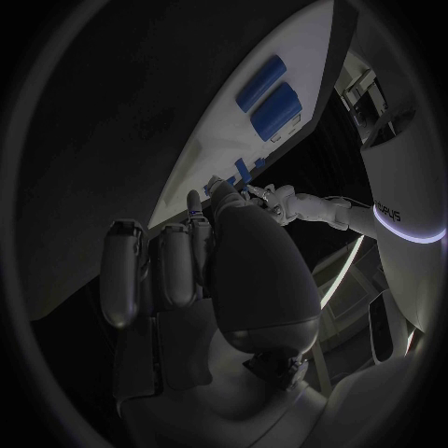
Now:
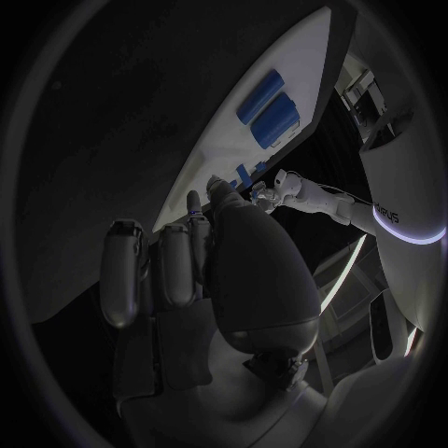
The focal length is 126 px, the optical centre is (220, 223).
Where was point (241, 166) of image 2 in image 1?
[240, 161]
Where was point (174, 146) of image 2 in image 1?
[168, 133]
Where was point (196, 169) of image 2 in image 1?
[192, 160]
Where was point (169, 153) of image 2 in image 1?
[163, 141]
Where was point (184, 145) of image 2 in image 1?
[179, 133]
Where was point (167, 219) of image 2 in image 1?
[163, 215]
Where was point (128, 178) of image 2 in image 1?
[119, 168]
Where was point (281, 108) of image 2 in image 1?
[283, 98]
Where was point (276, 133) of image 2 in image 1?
[278, 124]
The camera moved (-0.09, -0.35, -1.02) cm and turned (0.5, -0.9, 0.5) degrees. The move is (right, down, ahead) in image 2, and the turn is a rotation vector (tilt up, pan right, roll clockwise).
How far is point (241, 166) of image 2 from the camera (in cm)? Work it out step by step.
In image 1: (240, 161)
Lens distortion: too large to triangulate
Depth ≈ 23.4 cm
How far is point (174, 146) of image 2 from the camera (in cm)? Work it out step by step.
In image 1: (168, 133)
Lens distortion: too large to triangulate
Depth ≈ 10.9 cm
